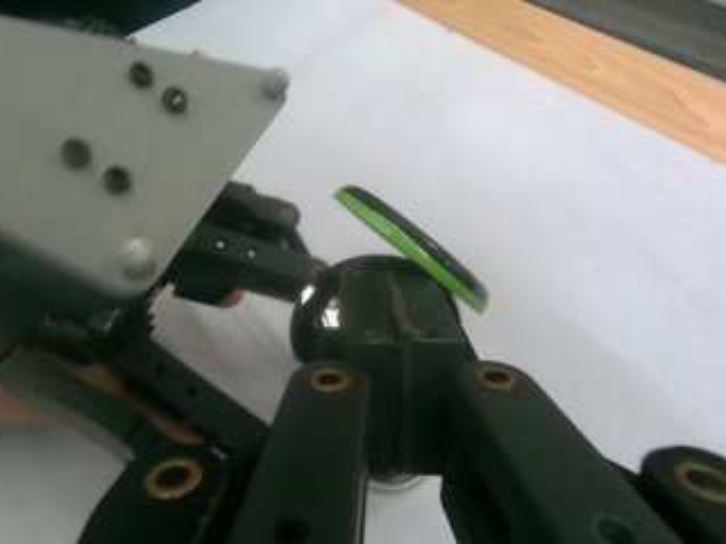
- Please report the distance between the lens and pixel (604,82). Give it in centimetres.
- 35.2 centimetres.
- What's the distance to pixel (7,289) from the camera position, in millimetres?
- 86 millimetres.
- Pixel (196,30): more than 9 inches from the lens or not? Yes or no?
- Yes.
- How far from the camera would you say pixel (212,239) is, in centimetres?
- 13.6 centimetres.
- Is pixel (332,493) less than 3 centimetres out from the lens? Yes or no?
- No.
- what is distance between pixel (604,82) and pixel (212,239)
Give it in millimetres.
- 326 millimetres.
